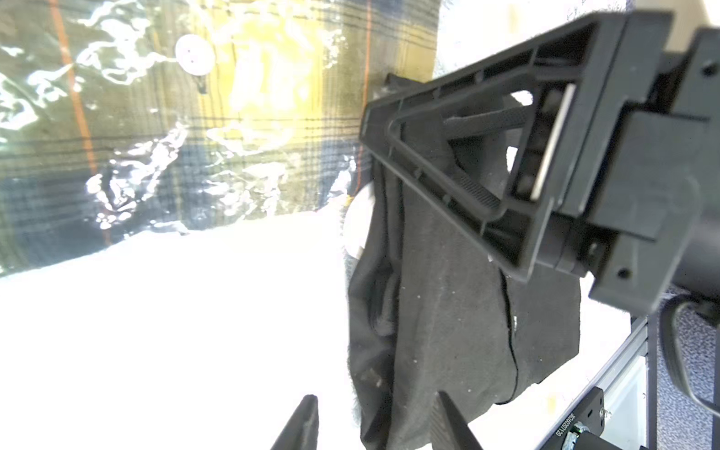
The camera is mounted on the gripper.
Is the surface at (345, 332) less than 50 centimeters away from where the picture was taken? Yes
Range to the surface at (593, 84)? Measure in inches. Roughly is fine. Its depth is about 3 inches.
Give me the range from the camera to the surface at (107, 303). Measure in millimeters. I'd estimate 144 millimeters.
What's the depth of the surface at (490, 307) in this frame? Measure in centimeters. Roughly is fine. The camera is 22 centimeters from the surface at (490, 307).
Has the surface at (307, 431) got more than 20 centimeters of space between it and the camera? No
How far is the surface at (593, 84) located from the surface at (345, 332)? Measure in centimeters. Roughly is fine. ~18 centimeters
